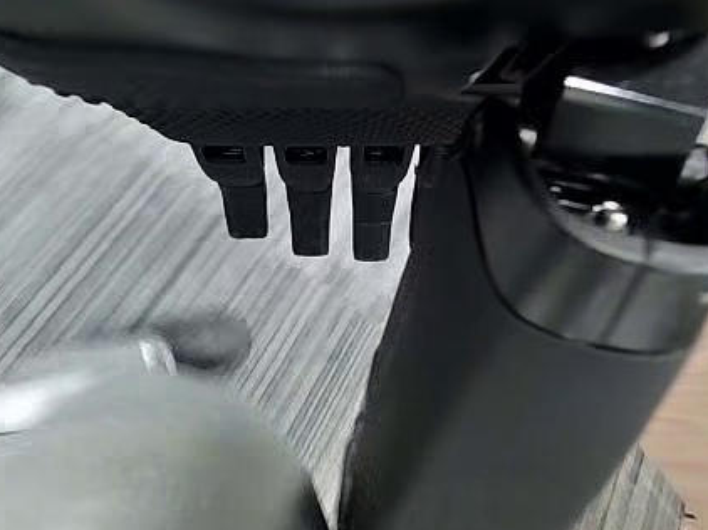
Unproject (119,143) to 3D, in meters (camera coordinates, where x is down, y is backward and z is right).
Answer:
(-0.150, -0.619, -0.288)

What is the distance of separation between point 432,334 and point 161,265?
585mm

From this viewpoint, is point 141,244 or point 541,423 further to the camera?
point 141,244

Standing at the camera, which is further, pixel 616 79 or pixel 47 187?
pixel 47 187

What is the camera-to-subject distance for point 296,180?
0.462 ft

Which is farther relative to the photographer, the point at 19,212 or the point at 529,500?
the point at 19,212

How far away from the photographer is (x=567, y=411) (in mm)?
66

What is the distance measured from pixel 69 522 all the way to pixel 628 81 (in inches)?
5.46

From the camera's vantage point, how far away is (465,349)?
6.8cm

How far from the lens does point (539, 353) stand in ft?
0.204

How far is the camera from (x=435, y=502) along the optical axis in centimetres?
8.6

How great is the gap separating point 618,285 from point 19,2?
6.8cm

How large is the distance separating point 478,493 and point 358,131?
0.192 feet

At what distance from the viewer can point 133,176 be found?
2.023 feet

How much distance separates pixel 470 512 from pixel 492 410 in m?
0.024

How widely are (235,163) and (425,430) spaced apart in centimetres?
7.9

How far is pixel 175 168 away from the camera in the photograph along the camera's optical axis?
637 mm

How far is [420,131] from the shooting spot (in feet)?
0.240

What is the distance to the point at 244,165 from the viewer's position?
0.127 m

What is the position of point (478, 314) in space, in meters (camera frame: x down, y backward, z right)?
(0.006, -0.064, 0.016)

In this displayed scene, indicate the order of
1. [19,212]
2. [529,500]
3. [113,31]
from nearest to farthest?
[113,31], [529,500], [19,212]

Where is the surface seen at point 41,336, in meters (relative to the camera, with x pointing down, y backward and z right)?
(0.076, -0.550, -0.335)

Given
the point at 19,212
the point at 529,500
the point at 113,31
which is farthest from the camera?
the point at 19,212
